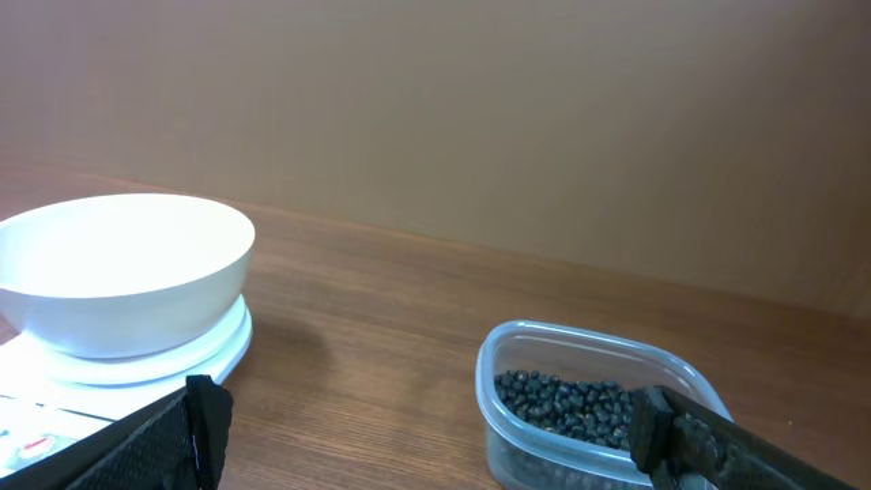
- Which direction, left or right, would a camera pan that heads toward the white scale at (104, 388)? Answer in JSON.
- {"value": "left"}
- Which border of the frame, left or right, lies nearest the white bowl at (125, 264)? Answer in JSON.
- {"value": "left"}
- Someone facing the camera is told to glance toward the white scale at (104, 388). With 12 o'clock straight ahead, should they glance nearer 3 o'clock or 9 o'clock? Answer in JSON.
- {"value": "3 o'clock"}
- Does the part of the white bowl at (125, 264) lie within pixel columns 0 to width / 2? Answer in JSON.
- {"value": "yes"}
